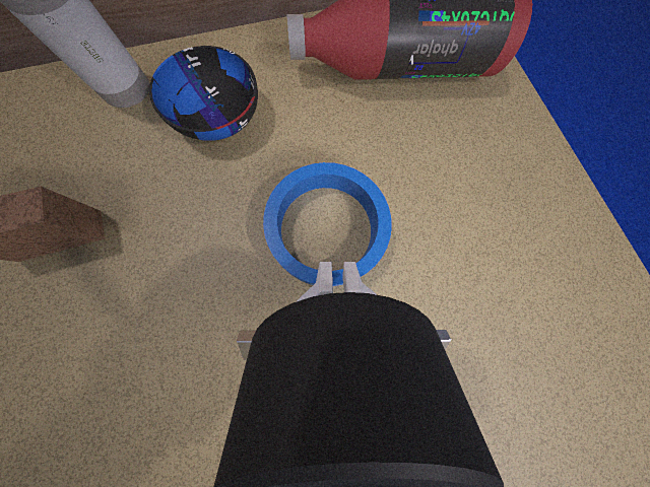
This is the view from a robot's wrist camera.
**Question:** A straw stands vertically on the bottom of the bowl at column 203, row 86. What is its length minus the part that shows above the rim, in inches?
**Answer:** 1.1

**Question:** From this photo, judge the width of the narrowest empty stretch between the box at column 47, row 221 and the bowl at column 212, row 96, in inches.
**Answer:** 3.4

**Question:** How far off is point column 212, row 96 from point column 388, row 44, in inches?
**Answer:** 6.3

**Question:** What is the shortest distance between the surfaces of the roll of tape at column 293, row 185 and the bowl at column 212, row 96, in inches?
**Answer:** 2.3

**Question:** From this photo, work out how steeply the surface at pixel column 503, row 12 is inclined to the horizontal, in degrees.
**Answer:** 27

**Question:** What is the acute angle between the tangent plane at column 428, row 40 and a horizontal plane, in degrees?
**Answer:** 58

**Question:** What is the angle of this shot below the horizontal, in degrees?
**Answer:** 77

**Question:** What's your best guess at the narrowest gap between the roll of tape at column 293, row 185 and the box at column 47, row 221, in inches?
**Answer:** 5.1

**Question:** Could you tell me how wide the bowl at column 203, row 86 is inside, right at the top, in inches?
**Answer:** 3.2

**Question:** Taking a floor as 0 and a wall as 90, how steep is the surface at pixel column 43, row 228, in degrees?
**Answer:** 90

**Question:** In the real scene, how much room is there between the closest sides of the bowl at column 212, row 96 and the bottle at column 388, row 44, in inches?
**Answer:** 1.4

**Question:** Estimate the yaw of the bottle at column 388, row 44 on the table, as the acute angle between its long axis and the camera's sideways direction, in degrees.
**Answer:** 5

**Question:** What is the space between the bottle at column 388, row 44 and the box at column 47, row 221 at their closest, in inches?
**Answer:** 8.0

